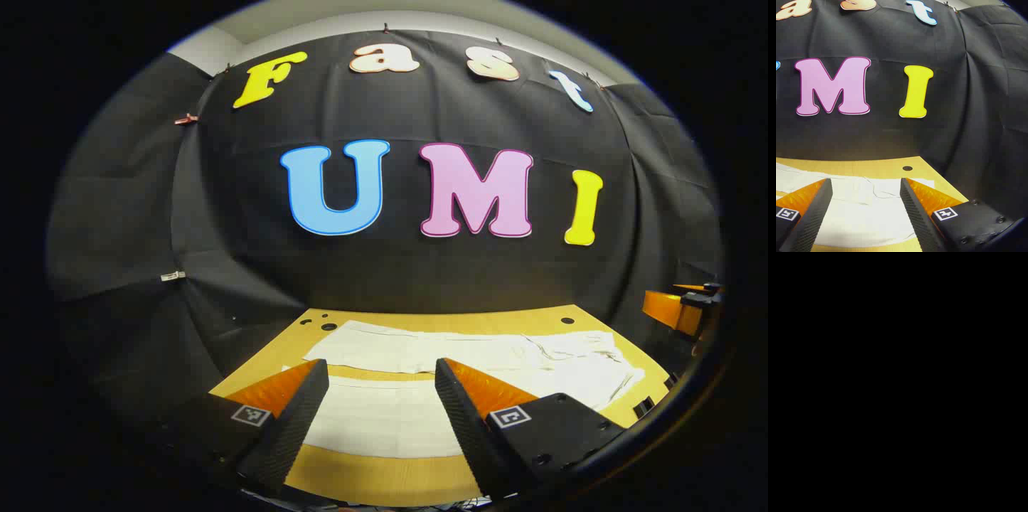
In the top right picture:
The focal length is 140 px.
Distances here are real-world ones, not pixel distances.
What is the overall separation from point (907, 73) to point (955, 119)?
1.539 feet

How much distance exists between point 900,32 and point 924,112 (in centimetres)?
52.9

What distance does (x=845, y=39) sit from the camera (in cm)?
49.7

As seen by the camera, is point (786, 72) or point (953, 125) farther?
point (953, 125)

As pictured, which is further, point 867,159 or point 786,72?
point 867,159

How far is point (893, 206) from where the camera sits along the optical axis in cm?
41.3

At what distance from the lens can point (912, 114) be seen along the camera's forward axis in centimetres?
74.9

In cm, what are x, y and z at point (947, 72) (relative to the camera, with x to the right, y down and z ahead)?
(30.0, -36.0, 75.6)

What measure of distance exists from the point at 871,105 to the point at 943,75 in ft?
1.570

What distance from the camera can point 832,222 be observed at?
27.5 centimetres

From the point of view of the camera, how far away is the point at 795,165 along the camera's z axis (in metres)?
0.562

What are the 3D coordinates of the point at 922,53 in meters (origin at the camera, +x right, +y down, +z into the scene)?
(0.142, -0.450, 0.666)

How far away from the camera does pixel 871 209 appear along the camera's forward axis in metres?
0.382

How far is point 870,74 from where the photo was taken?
1.990ft

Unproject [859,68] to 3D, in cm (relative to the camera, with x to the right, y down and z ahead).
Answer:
(-18.9, -30.9, 56.9)

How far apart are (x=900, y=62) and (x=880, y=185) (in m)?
0.679

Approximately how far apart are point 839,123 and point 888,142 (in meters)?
0.293

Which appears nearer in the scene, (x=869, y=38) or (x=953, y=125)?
(x=869, y=38)

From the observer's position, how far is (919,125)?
0.798 meters

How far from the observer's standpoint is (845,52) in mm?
520

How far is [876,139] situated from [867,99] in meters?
0.255
